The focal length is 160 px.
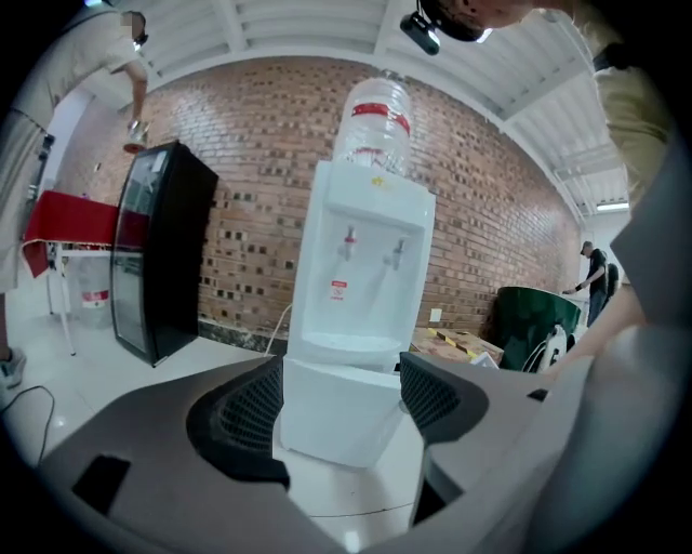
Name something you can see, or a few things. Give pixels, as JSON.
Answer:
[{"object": "door", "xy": [335, 433]}]

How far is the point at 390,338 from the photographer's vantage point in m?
0.39

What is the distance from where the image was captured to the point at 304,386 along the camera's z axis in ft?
1.13

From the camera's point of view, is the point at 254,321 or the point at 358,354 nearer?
the point at 358,354

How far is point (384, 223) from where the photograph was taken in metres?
0.34

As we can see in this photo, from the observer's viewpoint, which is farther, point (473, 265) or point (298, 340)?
point (473, 265)

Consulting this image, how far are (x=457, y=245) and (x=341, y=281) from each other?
1081 millimetres

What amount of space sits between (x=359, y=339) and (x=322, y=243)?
235mm

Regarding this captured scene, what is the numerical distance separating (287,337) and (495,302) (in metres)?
1.71

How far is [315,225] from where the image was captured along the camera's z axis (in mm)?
316

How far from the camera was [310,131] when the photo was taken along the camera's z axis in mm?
828

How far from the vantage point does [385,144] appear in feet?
1.24

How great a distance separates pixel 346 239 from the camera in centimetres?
31.5

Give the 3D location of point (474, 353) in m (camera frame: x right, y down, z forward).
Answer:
(0.649, 0.390, 0.660)

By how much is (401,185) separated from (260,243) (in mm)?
820

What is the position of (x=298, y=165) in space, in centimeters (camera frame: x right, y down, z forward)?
(-28.5, -67.3, 84.8)

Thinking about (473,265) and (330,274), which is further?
(473,265)

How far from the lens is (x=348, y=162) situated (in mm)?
312
